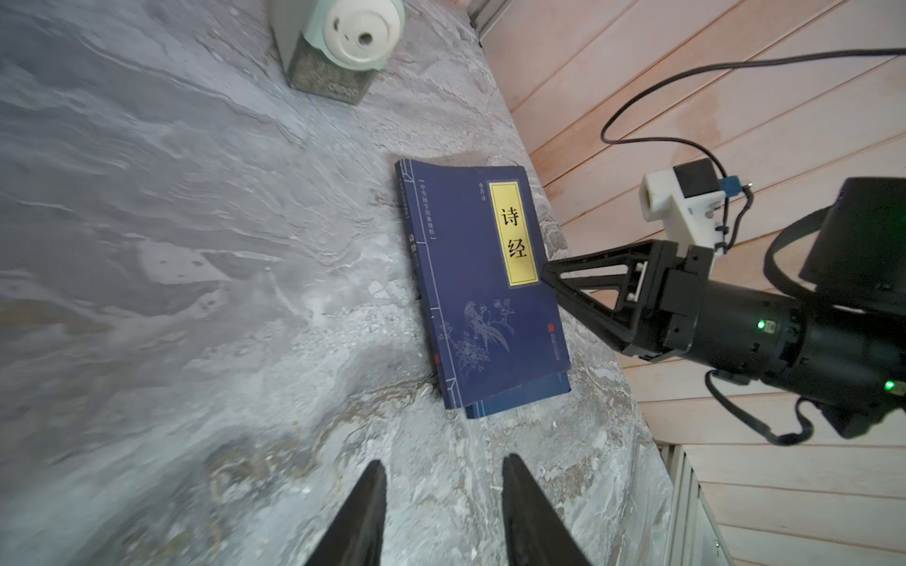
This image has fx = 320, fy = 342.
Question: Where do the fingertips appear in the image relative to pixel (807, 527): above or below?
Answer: The fingertips appear above pixel (807, 527) in the image.

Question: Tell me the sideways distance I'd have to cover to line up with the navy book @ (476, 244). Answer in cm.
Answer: 2.6 centimeters to the right, approximately.

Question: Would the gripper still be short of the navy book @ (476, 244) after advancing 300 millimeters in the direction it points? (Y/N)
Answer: N.

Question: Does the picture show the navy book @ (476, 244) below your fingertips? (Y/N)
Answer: N.

